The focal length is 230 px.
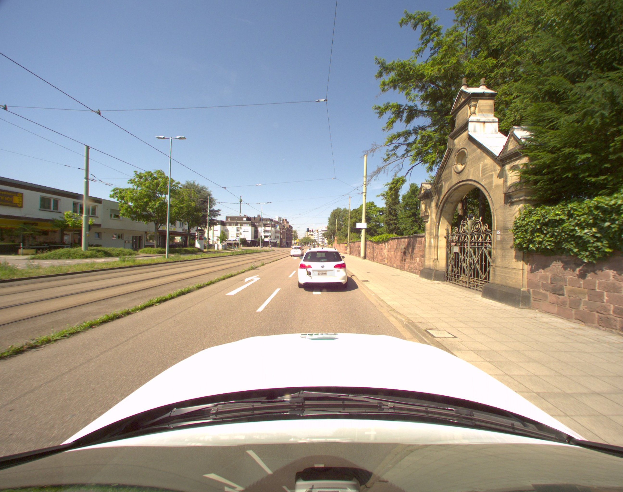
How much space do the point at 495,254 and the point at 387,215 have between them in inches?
1122

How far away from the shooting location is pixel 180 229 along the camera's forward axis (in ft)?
158

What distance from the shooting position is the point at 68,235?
3050 cm

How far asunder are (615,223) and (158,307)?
8.99m

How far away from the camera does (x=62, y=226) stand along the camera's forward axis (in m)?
24.8

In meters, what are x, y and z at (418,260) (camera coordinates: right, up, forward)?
(4.93, -0.75, 11.22)

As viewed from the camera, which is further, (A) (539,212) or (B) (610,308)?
(A) (539,212)

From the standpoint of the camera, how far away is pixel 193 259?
21107 mm

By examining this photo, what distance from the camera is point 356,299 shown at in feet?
21.2

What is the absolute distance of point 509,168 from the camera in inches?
234

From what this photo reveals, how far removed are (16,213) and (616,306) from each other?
38140 mm

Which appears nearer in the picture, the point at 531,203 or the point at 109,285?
the point at 531,203

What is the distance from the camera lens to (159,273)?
11831 millimetres

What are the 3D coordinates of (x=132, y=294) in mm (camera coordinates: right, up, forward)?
(-5596, -1486, 7097)

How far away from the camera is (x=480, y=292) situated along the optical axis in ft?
21.5

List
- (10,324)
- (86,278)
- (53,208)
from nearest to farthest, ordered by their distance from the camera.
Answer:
(10,324) < (86,278) < (53,208)

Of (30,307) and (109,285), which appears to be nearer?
(30,307)

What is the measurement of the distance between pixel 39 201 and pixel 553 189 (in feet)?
127

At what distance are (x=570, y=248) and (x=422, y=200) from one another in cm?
661

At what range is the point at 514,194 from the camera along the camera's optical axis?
18.9ft

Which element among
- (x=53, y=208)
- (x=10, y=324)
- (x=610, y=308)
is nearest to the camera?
(x=610, y=308)

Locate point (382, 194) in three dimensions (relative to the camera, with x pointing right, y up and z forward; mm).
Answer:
(3153, 2353, 11091)

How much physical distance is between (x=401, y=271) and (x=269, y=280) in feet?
23.3
